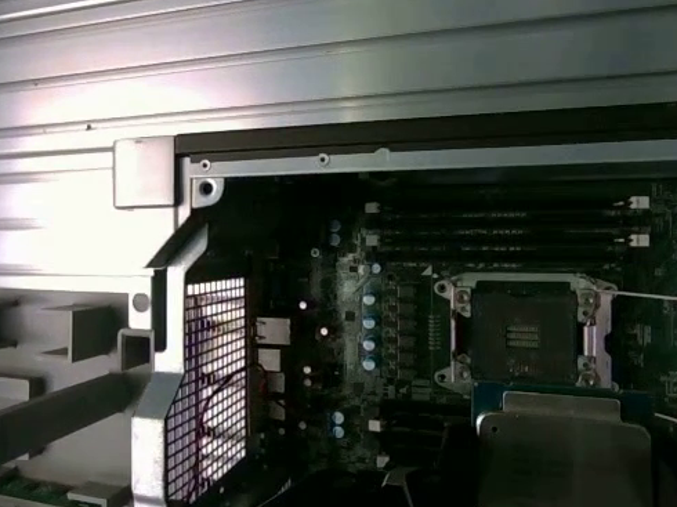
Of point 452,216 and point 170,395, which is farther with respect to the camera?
point 452,216

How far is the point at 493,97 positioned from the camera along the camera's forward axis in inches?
12.65

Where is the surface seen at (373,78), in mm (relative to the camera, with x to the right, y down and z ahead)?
(22, -110, 340)

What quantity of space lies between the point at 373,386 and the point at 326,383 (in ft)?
0.091

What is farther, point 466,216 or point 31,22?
point 31,22

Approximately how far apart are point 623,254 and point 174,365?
8.85 inches

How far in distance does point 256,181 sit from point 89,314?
0.219 metres

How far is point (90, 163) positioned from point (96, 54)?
8.1 cm

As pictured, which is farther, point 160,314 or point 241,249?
point 241,249

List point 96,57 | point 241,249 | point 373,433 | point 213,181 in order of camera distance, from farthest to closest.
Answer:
point 96,57 > point 373,433 > point 241,249 > point 213,181

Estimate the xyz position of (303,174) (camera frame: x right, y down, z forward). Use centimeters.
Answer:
(-1.3, -2.8, 19.4)

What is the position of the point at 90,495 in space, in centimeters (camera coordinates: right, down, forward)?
(-16.9, 16.5, 36.9)

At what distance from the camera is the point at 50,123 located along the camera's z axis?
40.5cm

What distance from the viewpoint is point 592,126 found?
0.165 meters

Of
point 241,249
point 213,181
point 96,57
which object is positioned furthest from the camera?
point 96,57

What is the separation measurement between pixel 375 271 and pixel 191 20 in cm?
22.1

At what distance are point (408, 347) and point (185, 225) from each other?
155 mm

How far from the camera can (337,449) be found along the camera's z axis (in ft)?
1.073

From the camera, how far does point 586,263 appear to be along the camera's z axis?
28.8 centimetres

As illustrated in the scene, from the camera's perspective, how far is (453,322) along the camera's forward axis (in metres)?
0.303

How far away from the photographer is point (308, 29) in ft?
1.149

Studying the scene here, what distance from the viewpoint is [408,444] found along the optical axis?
0.313 meters

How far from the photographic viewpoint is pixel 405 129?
0.587ft
